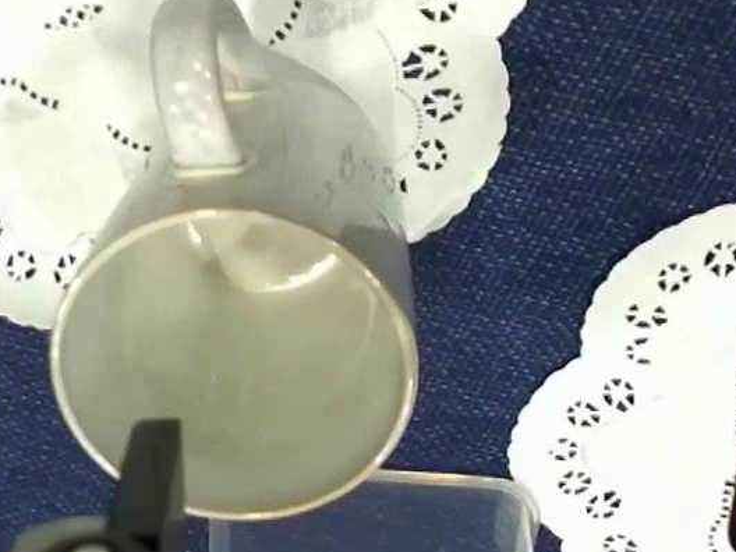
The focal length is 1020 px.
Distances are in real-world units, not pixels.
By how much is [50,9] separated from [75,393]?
5.54 inches

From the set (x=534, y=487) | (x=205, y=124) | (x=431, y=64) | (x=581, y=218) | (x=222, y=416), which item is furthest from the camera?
(x=534, y=487)

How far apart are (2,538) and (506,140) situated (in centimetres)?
26.2

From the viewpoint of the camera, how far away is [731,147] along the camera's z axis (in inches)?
13.60

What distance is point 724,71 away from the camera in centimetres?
33.3

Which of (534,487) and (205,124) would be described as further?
(534,487)

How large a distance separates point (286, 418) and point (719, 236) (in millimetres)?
175

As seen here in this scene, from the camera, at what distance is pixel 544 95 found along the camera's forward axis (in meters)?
0.337

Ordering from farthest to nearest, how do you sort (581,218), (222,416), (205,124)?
(581,218)
(222,416)
(205,124)

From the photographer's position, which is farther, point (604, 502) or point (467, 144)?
point (604, 502)

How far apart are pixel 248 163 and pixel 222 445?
2.85 inches

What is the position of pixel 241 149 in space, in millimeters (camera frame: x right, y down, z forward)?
(-29, -29, 234)

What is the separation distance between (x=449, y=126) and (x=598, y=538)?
0.602 ft

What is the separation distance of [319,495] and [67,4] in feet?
0.579

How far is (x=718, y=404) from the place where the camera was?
1.266 feet

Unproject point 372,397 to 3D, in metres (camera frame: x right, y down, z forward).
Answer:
(0.001, 0.029, 0.243)

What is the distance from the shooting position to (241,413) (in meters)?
0.261

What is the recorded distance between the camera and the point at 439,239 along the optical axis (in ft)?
1.173

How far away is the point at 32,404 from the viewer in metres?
0.385

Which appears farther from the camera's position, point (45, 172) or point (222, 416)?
point (45, 172)

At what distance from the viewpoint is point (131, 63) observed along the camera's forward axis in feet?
1.068

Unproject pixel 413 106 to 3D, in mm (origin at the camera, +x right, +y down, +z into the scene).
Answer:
(14, -54, 335)

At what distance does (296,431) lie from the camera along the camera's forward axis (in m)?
0.256
